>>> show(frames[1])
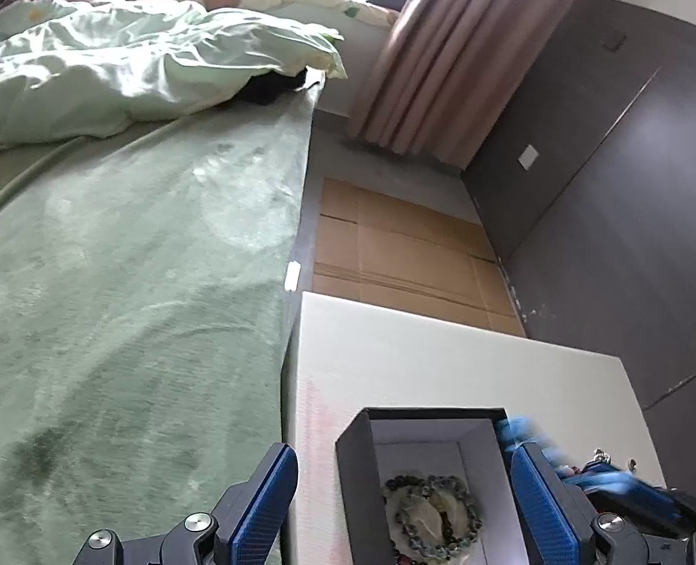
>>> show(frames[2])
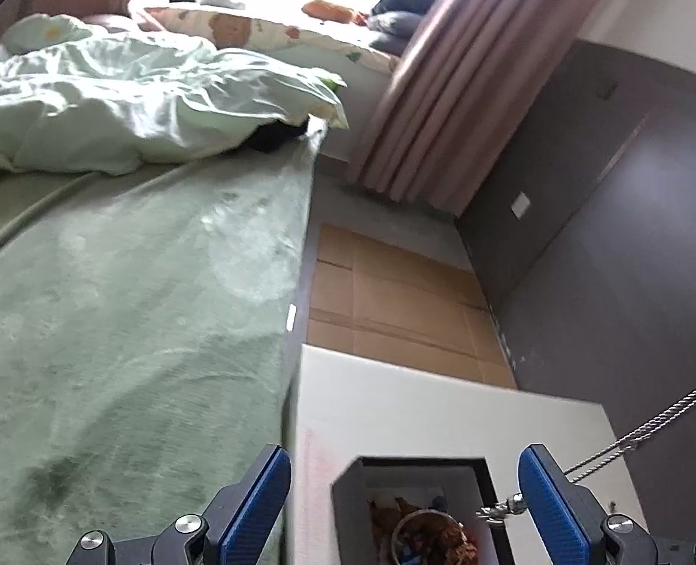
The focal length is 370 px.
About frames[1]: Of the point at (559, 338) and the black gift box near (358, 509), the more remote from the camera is the point at (559, 338).
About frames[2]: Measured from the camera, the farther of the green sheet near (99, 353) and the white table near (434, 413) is the white table.
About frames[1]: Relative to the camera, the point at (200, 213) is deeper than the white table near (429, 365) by 1.8 in.
